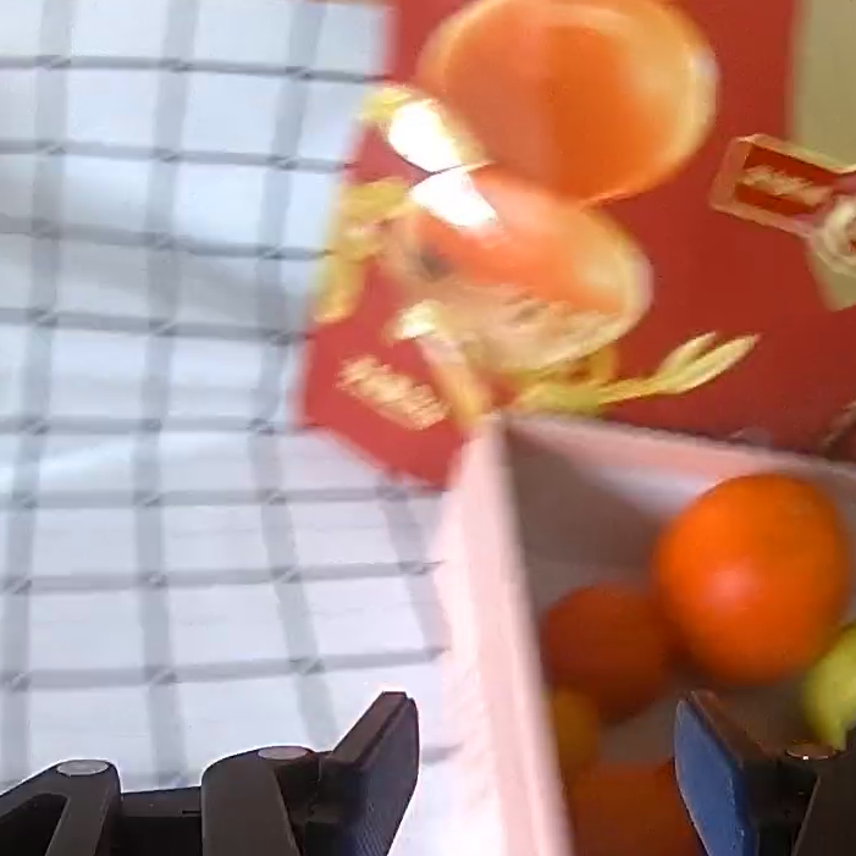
1. From this vantage point, how far off is the orange at (754, 563)?
The depth is 275 mm.
2. Need depth of the pale pink box at (556, 503) from the camera.
I'd estimate 314 mm.
3. Does the orange at (754, 563) fit in 40 mm of space side to side? Reply YES or NO.
NO.
